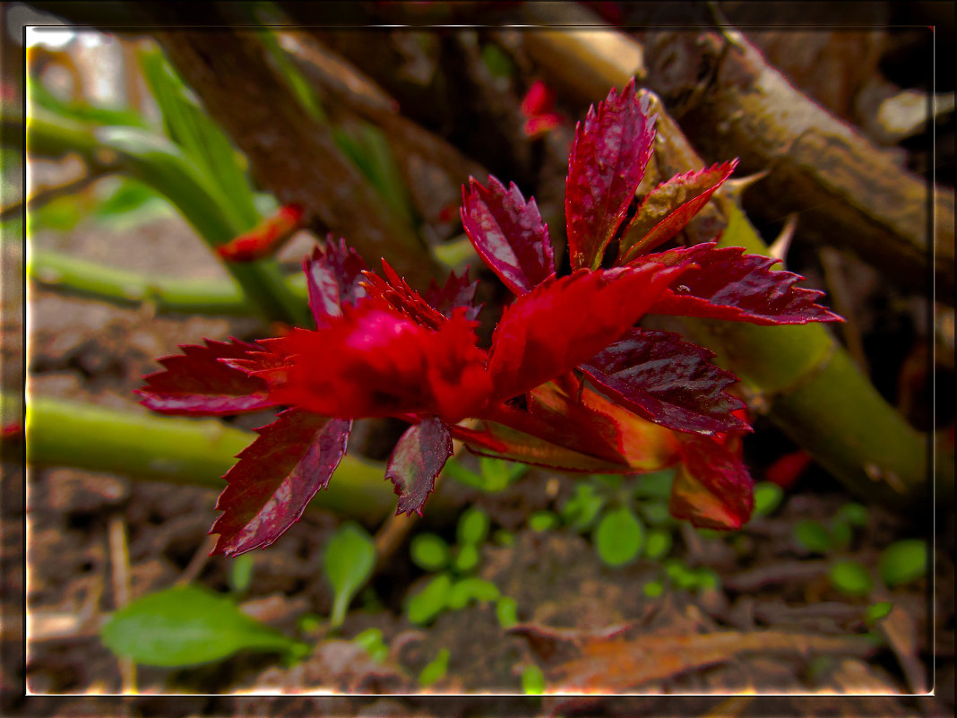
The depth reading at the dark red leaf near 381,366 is 0.070 m.
